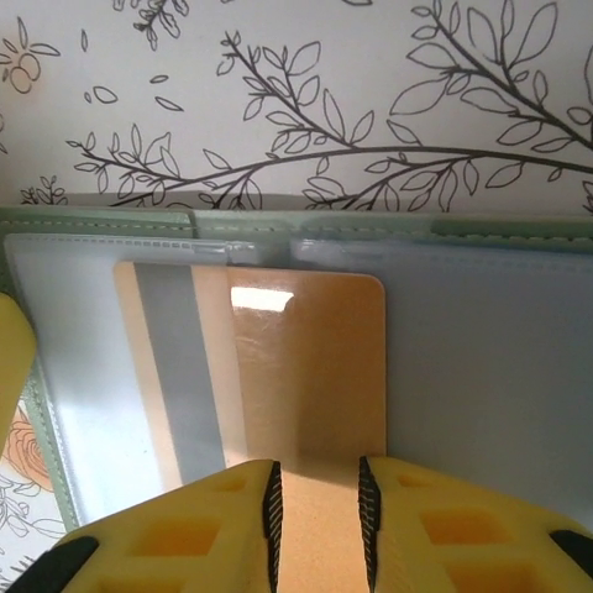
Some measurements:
Report the horizontal and vertical correction that brings the gripper in line with the orange card at <299, 358>. Report lengths in cm. Use a full sentence.

Relative to where the gripper currently aims, the orange card at <299, 358> lies 0.4 cm left and 2.2 cm up.

Report the horizontal and vertical correction that brings the gripper in line with the open card holder at <534, 230>. Report lengths in cm. Use a full sentence.

Relative to where the gripper currently aims, the open card holder at <534, 230> lies 3.3 cm right and 4.9 cm up.

would 2 cm of forward travel leave the gripper short of the orange card at <299, 358>
(Y/N)

N

distance camera the open card holder at <534, 230>
Report lengths in cm. Use a full sentence.

From where the picture was taken, the open card holder at <534, 230> is about 7.5 cm away.

